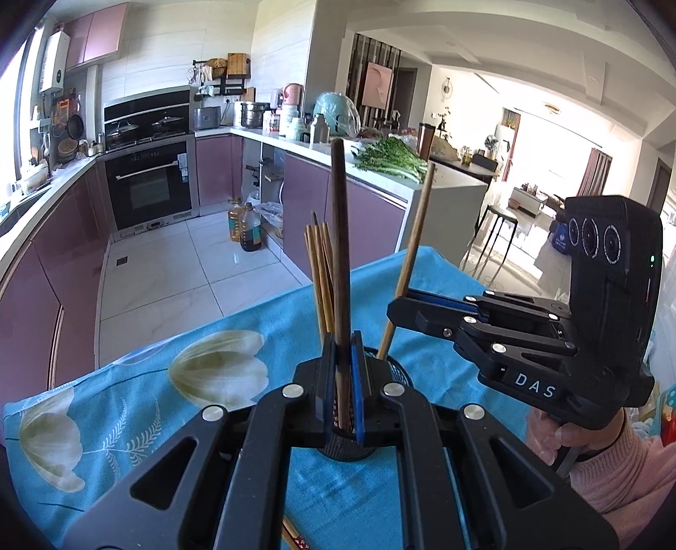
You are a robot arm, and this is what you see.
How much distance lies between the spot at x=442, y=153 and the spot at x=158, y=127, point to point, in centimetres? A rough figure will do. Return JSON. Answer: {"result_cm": 253}
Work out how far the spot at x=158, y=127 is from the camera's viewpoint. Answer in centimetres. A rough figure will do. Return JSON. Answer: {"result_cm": 151}
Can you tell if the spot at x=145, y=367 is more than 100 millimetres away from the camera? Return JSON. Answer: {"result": true}
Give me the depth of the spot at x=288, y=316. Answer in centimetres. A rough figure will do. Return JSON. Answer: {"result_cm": 36}
